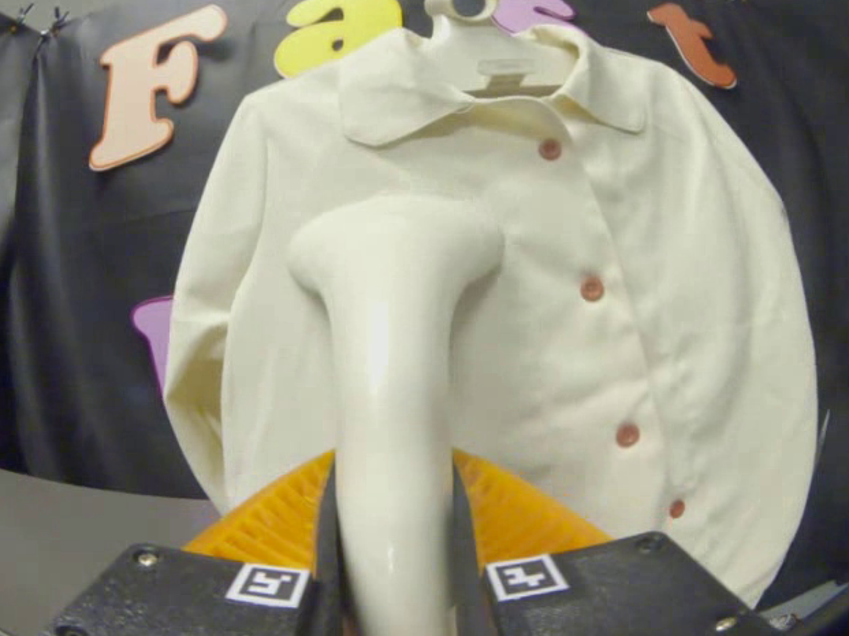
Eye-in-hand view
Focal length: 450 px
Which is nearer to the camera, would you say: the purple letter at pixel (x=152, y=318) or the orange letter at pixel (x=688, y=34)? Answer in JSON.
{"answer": "purple letter"}
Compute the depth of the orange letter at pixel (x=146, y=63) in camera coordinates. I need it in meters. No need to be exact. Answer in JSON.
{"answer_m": 0.63}
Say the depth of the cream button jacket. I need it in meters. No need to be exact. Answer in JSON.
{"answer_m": 0.22}
